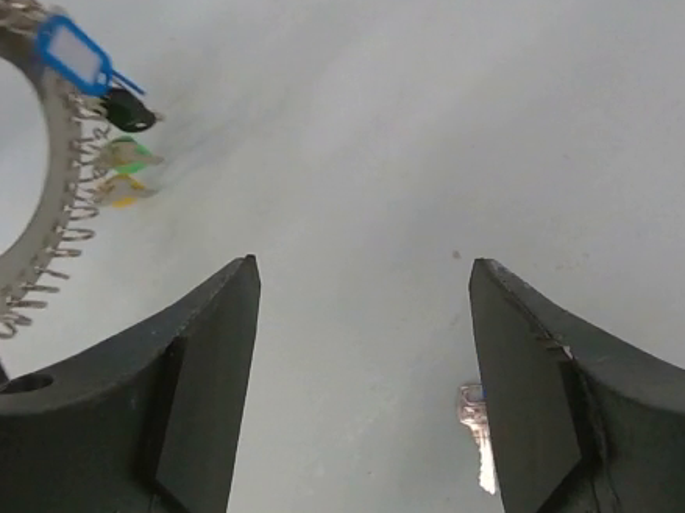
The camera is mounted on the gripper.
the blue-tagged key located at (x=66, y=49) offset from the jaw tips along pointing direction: 0.129 metres.
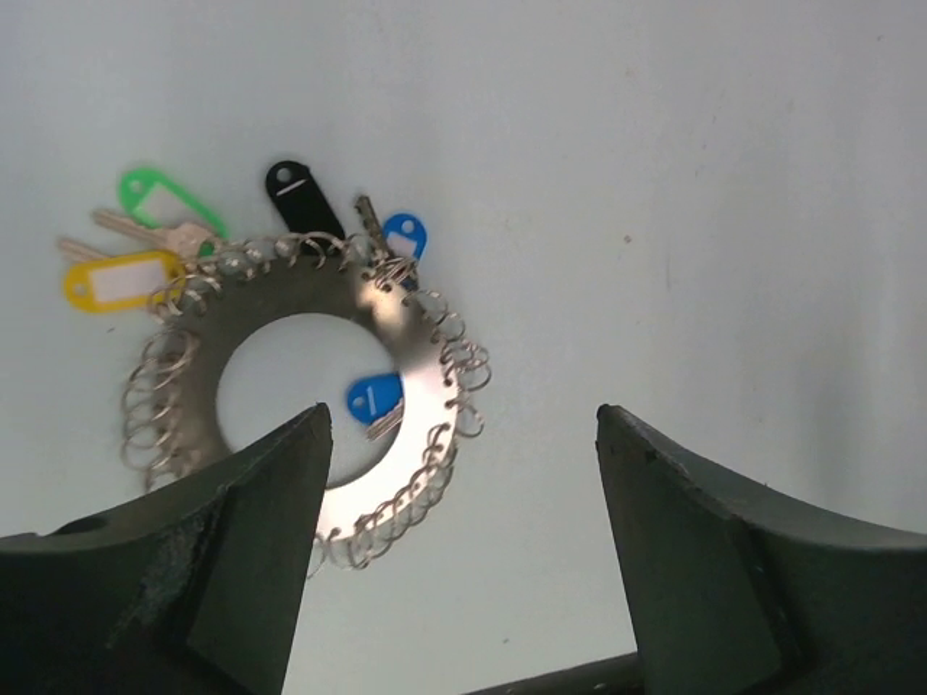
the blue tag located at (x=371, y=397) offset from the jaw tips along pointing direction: 0.081 metres.
